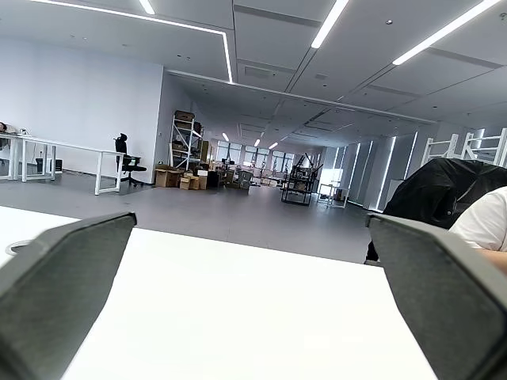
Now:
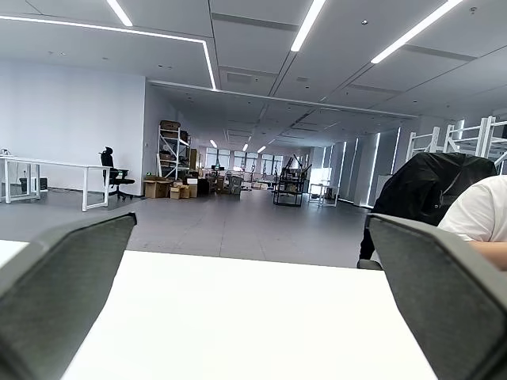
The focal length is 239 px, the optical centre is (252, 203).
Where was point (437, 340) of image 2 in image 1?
on the gripper
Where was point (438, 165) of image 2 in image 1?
[454, 172]
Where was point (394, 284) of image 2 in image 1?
on the gripper
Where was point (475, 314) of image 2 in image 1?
on the gripper
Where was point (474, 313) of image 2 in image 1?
on the gripper
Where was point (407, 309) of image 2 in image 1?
on the gripper
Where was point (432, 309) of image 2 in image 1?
on the gripper
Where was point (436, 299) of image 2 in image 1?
on the gripper
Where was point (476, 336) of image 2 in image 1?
on the gripper
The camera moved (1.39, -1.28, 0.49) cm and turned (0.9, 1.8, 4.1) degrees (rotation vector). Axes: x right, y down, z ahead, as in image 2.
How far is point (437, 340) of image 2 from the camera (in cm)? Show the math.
In image 1: it moves with the camera, so can't triangulate
Estimated depth ≈ 6.1 cm
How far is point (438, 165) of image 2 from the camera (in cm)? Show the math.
In image 1: (454, 172)
Lens distortion: small
With the camera's turn undone = (454, 172) rotated by (-0.9, -1.8, -4.1) degrees = (439, 163)
Shift in y = 163 − 165 = -2 px, too small to triangulate
Estimated depth ≈ 109.5 cm
